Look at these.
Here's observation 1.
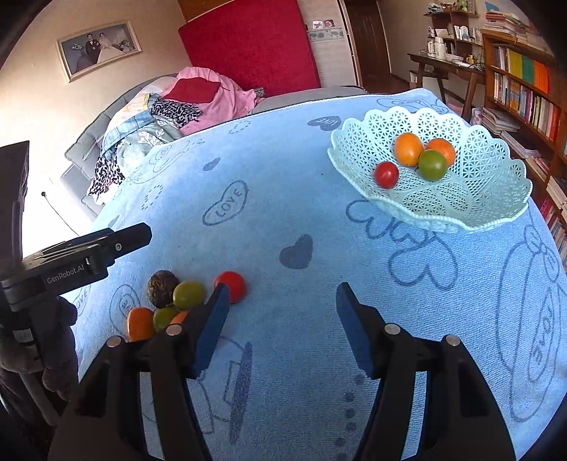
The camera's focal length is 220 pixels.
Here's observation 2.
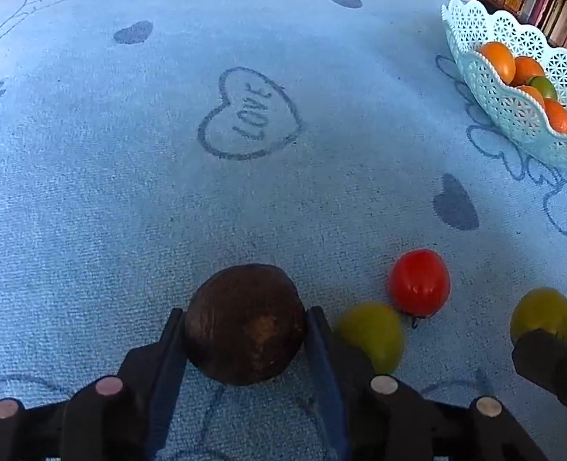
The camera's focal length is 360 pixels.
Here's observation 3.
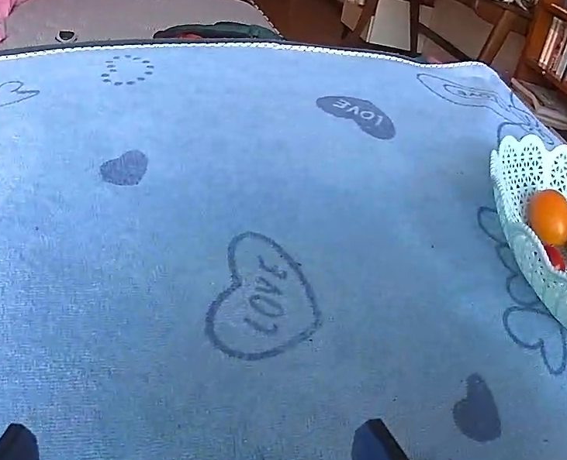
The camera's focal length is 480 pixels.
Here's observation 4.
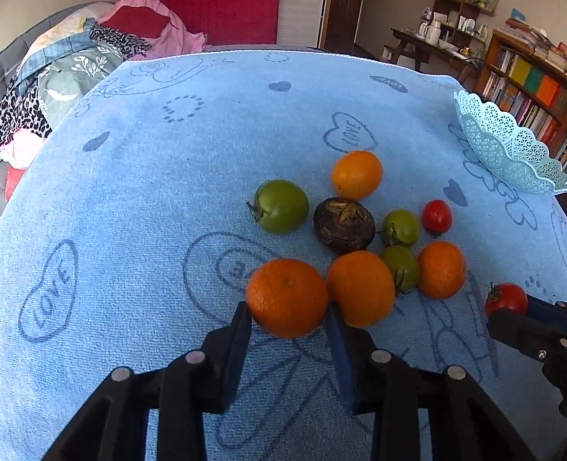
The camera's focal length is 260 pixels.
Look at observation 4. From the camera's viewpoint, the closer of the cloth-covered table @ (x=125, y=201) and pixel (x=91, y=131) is the cloth-covered table @ (x=125, y=201).
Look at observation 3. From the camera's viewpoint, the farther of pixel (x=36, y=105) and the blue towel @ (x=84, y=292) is pixel (x=36, y=105).
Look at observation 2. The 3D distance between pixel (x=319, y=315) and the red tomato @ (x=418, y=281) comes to 47 mm.
